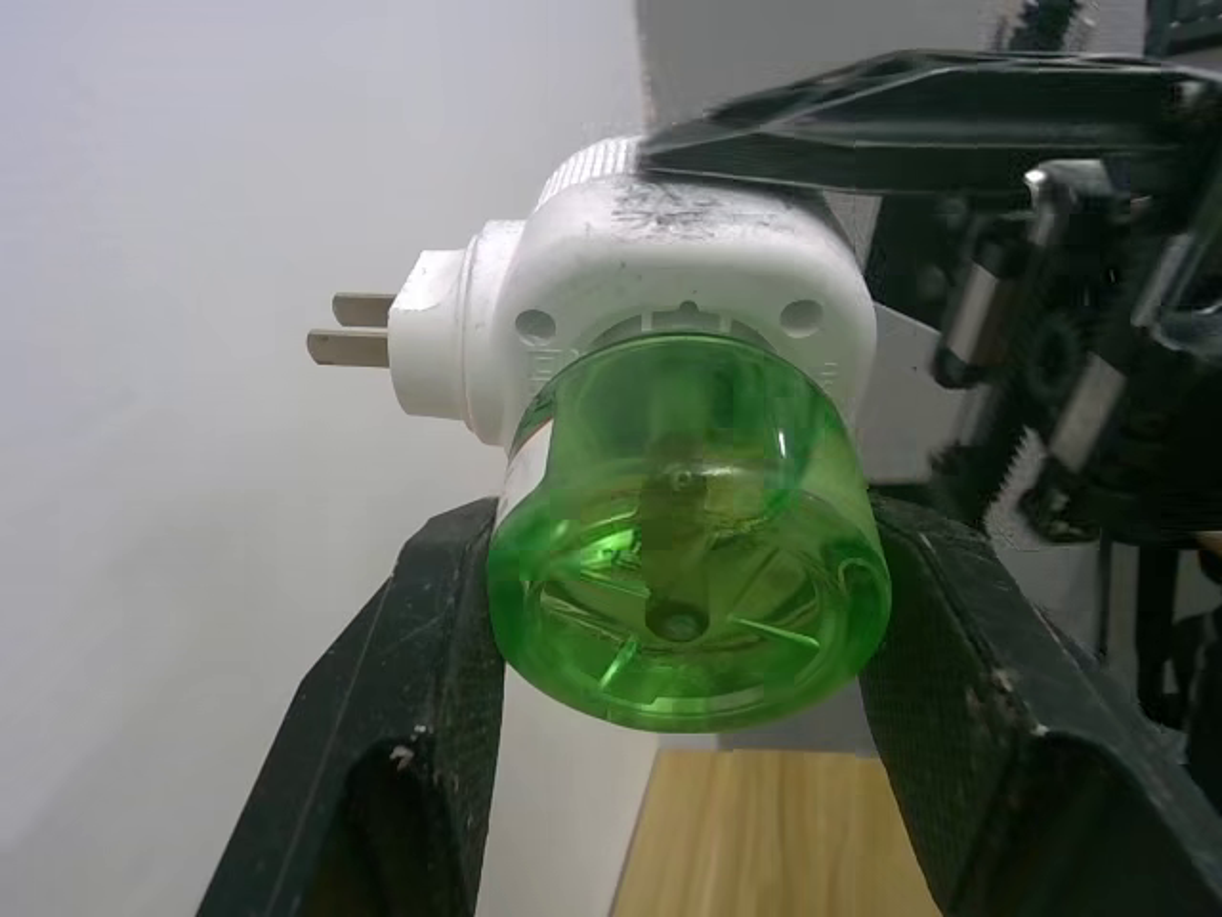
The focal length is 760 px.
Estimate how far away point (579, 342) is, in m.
0.09
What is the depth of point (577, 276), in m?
0.09
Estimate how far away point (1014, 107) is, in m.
0.09
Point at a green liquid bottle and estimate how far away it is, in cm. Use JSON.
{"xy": [690, 581], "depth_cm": 7.3}
